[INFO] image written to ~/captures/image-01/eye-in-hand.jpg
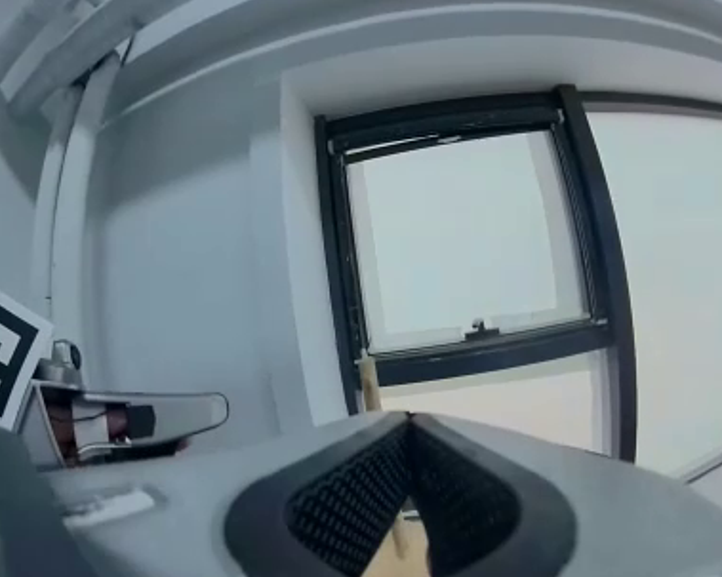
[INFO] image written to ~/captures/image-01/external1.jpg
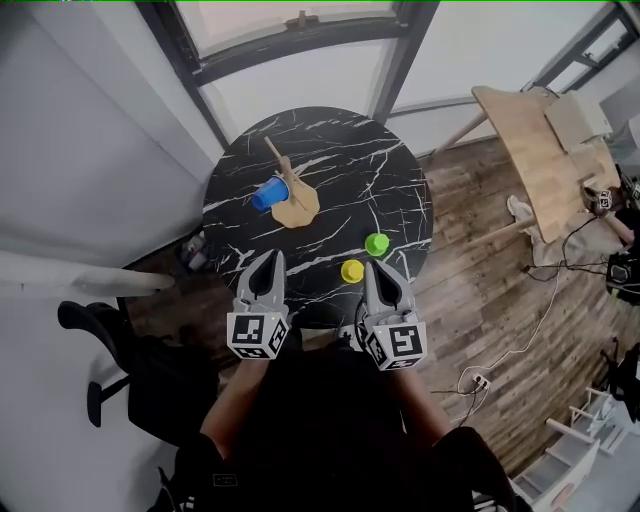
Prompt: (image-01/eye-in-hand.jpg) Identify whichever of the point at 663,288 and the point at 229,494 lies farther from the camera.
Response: The point at 663,288.

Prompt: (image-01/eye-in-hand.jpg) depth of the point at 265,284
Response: ~26.7 in.

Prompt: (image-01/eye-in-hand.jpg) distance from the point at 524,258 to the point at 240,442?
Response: ~40.7 in.

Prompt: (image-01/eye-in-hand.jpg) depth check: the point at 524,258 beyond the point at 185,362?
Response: Yes.

